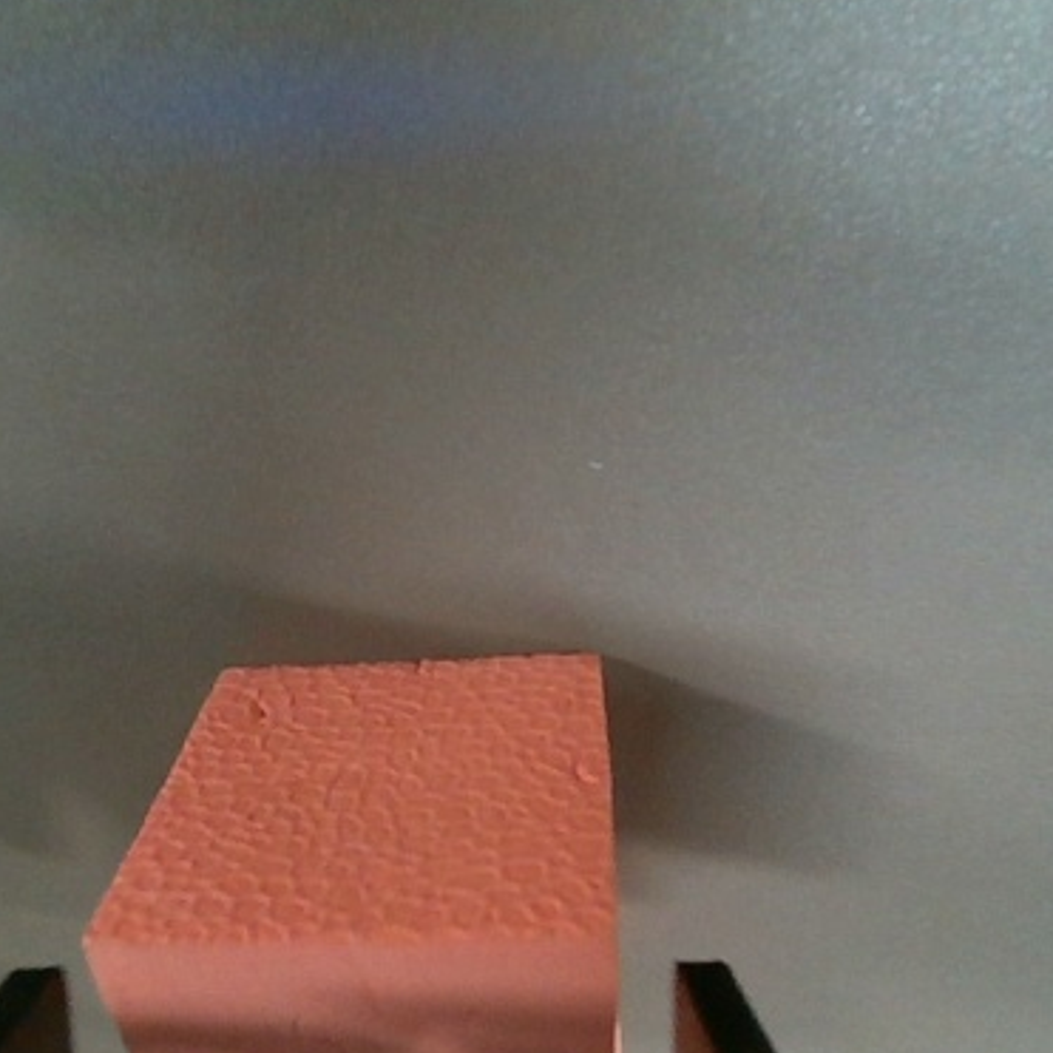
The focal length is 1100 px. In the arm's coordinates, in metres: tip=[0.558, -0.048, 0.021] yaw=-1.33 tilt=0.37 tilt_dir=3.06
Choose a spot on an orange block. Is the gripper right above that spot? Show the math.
Orange block: at (387, 881)
Spot straight below the gripper: (374, 997)
Error right in the image: about 0.005 m
Error up in the image: about 0.039 m
Image right, in the arm's axes = (cos(yaw), sin(yaw)) = (cos(-1.33), sin(-1.33)) = (0.238, -0.971)
Image up, in the arm's axes = (-sin(yaw), cos(yaw)) = (0.971, 0.238)
Move = error right * image right + error up * image up = 0.005 * (0.238, -0.971) + 0.039 * (0.971, 0.238) = (0.039, 0.004) m
New position = tip + move = (0.558, -0.048) + (0.039, 0.004) = (0.597, -0.044) m
Distance to move = sqrt(0.039^2 + 0.004^2) = 0.039 m
Lined up (within 0.02 m)? 0.039 >= 0.02, so no
